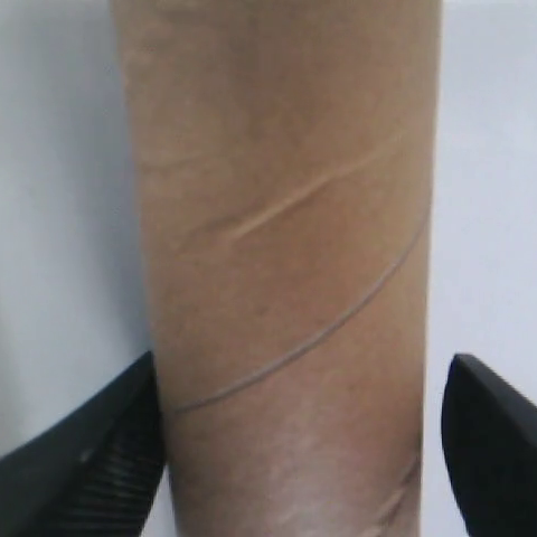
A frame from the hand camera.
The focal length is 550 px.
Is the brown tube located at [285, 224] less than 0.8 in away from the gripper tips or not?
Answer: No
